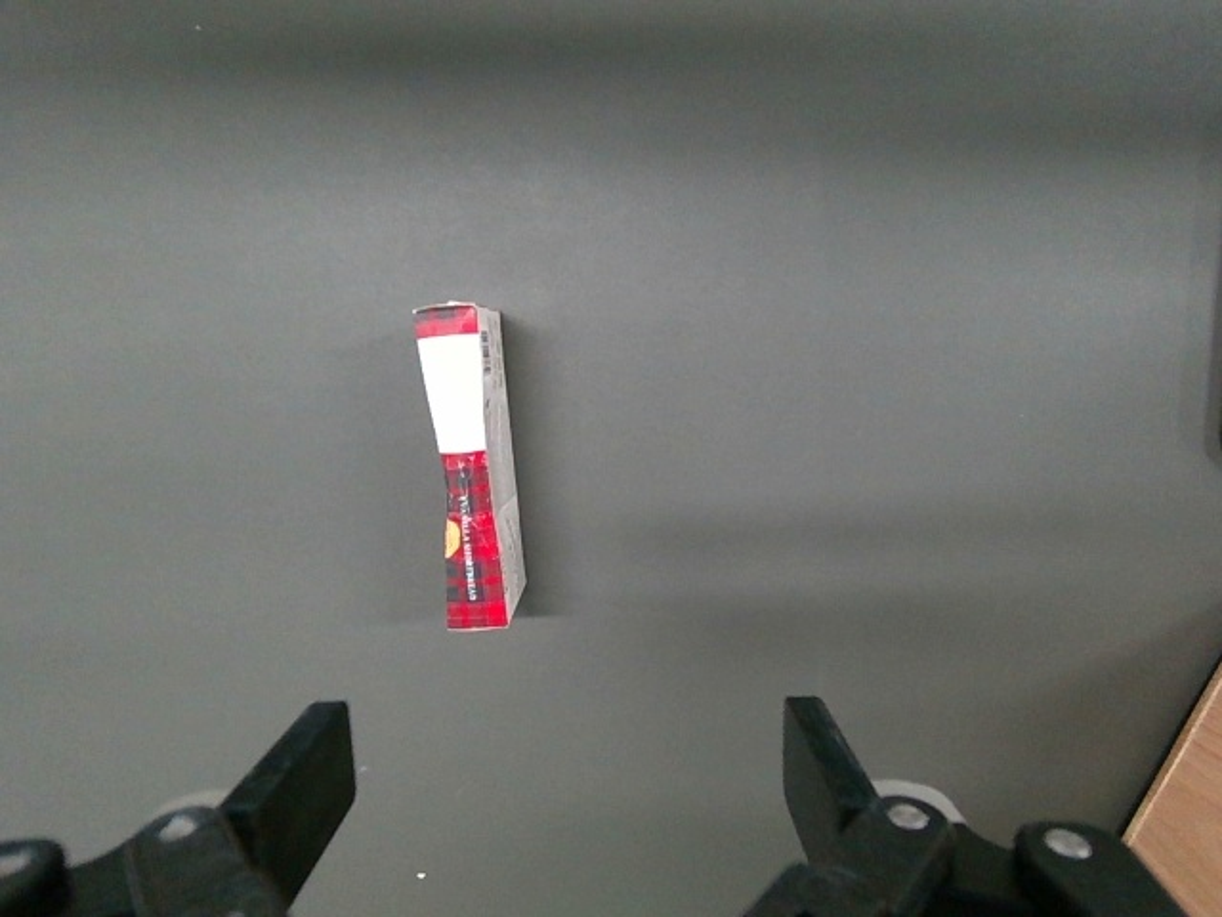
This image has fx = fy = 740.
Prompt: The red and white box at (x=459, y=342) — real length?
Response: approximately 21.6 cm

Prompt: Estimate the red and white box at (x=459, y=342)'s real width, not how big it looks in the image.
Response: approximately 4.6 cm

